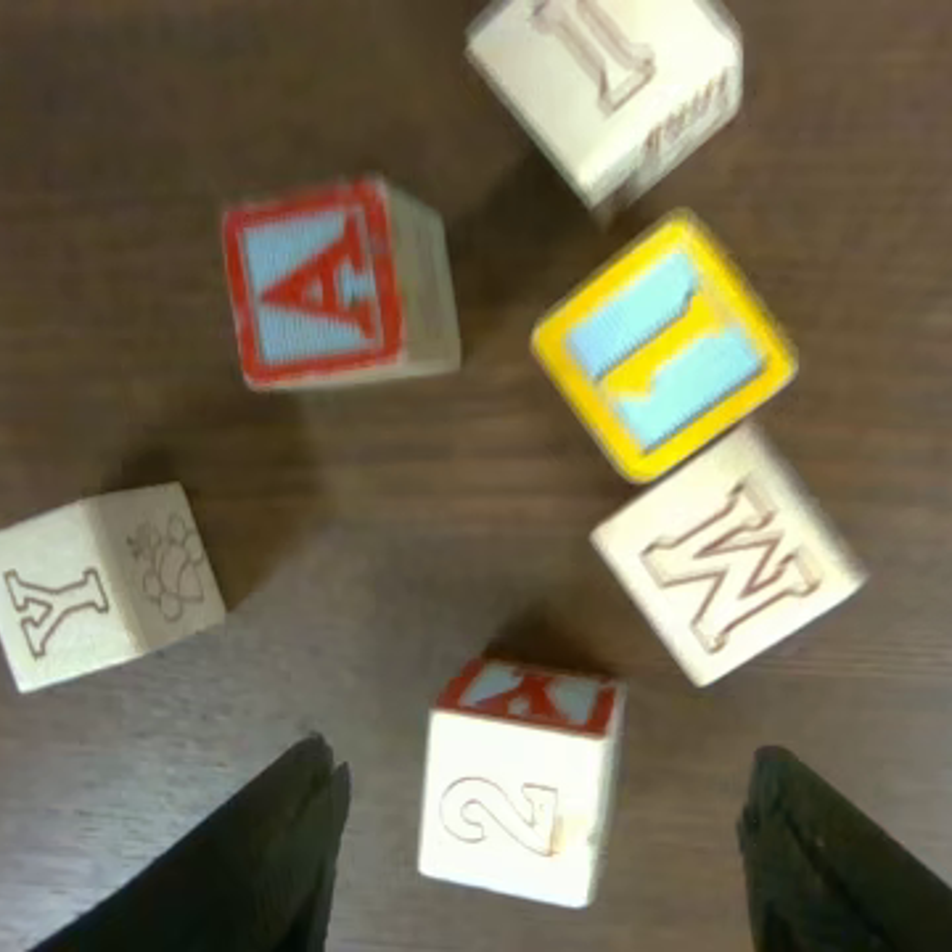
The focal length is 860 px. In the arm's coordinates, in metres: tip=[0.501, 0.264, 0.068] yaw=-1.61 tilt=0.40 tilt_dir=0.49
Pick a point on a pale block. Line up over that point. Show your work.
Pale block: at (731, 559)
Where the gripper would land: (618, 624)
Error right in the image ≈ 0.021 m
Error up in the image ≈ 0.020 m
Image right, in the arm's axes = (cos(yaw), sin(yaw)) = (cos(-1.61), sin(-1.61)) = (-0.039, -0.999)
Image up, in the arm's axes = (-sin(yaw), cos(yaw)) = (0.999, -0.039)
Move = error right × image right + error up × image up = 0.021 × (-0.039, -0.999) + 0.020 × (0.999, -0.039) = (0.019, -0.022) m
Goal = tip + move = (0.501, 0.264) + (0.019, -0.022) = (0.520, 0.242) m
Length of the move = √(0.019² + (-0.022)²) = 0.029 m
Lined up to begin with (within 0.02 m)? 0.029 ≥ 0.02, so no
